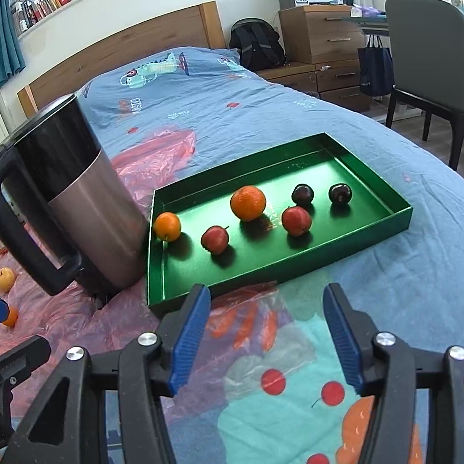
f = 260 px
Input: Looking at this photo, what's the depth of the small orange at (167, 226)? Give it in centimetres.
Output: It's 31.9 cm away.
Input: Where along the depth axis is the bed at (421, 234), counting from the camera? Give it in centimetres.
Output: That's 25.3 cm.
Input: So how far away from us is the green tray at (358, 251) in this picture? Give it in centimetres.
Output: Looks like 26.6 cm.
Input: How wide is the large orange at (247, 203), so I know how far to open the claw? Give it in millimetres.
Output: Maybe 44 mm.
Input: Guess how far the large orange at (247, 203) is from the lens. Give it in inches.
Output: Close to 12.2 in.
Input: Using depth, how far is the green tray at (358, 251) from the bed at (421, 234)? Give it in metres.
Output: They're about 0.078 m apart.
